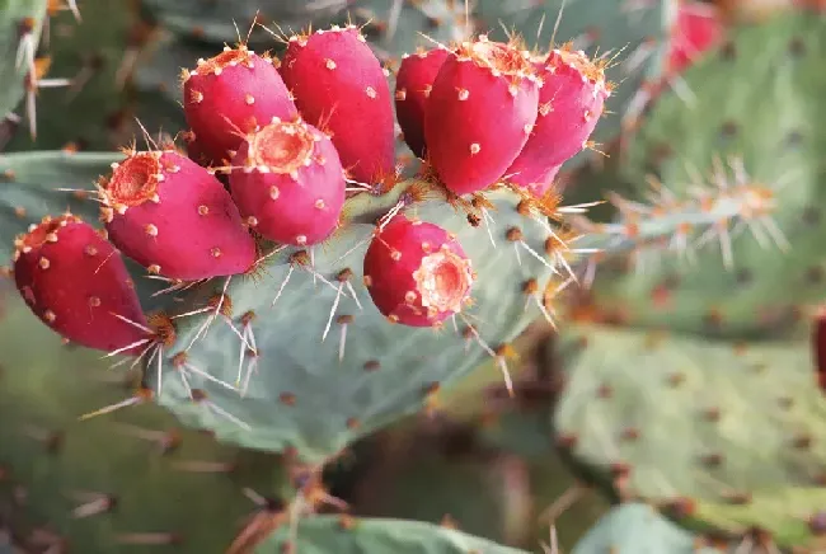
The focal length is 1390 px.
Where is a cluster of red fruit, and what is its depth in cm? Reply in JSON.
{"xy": [309, 174], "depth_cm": 45.7}
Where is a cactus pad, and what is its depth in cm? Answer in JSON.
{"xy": [353, 337], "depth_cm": 58.2}
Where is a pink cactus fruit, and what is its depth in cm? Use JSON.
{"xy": [480, 113], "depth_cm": 47.3}
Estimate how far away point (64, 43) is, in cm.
74.5
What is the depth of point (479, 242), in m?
0.536
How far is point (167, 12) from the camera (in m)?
0.708
